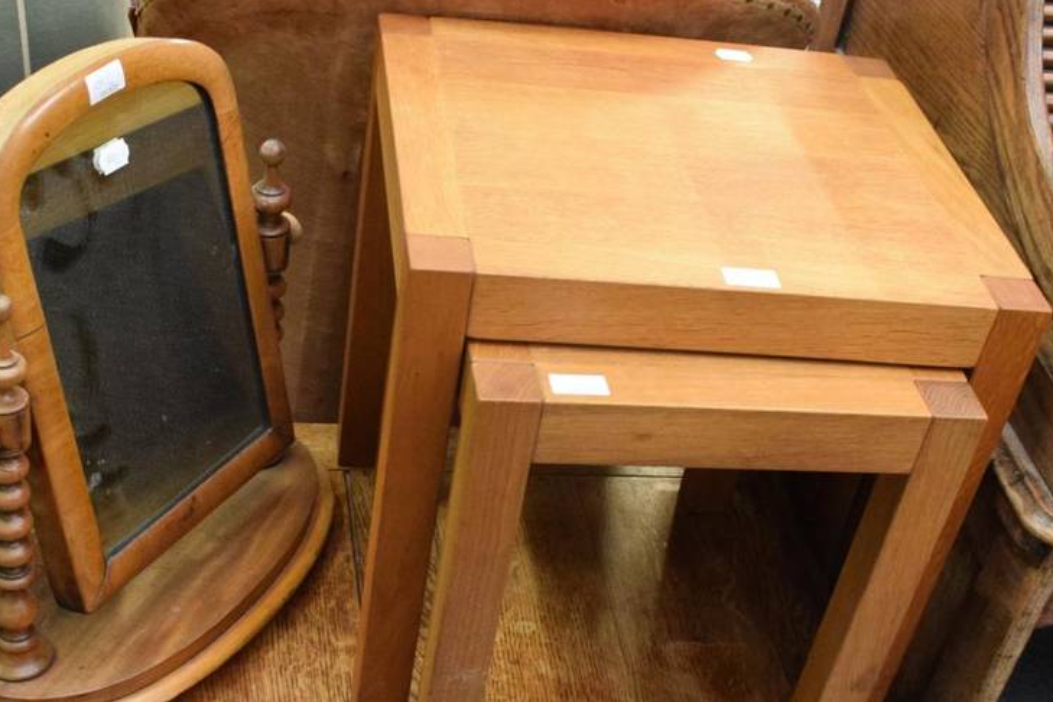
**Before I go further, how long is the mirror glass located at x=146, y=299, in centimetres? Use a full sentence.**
The longest visible dimension of the mirror glass located at x=146, y=299 is 34.0 centimetres.

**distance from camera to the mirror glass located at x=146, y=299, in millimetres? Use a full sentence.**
The mirror glass located at x=146, y=299 is at a depth of 1861 millimetres.

